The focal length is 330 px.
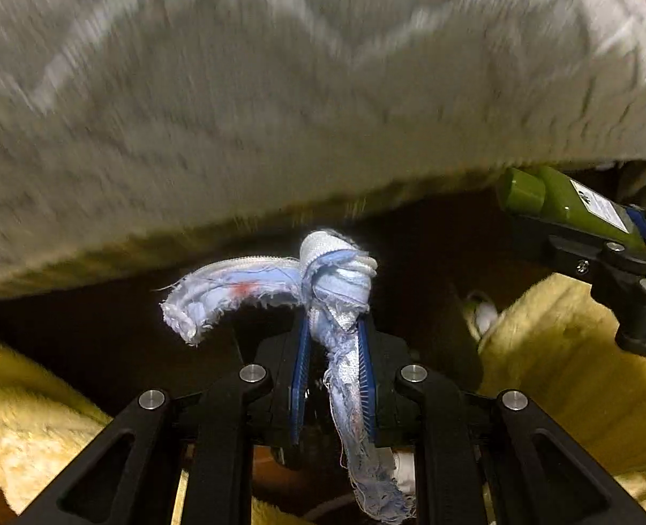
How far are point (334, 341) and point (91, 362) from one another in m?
0.38

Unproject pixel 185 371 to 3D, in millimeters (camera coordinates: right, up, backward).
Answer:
(-168, -137, -365)

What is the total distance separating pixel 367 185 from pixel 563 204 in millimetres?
97

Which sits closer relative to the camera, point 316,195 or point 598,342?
point 316,195

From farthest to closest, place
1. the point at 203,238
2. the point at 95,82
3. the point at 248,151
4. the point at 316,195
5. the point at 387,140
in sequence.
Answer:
the point at 203,238 > the point at 316,195 > the point at 387,140 > the point at 248,151 > the point at 95,82

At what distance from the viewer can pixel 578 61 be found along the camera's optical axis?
104mm

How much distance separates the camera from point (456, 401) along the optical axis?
2.66 inches

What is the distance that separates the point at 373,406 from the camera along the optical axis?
75mm

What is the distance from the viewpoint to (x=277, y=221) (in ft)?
0.61

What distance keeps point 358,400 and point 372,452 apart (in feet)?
0.06

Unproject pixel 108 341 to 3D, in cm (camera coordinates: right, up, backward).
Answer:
(-26.1, -10.3, -33.3)

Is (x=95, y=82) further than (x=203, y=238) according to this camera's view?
No

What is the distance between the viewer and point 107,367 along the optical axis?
33.2cm

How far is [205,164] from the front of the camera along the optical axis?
0.351 feet

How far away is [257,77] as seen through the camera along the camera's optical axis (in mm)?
82

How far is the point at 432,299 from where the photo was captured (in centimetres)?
28.5

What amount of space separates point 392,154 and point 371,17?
7.5 centimetres

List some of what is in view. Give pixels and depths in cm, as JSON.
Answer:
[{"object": "yellow fluffy rug", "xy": [574, 365], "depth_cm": 22.4}, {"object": "frayed pale-blue cloth scrap", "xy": [333, 289], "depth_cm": 10.4}, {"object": "grey fleece bedspread", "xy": [279, 70], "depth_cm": 8.3}, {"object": "bottle", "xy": [570, 203], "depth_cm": 10.1}]
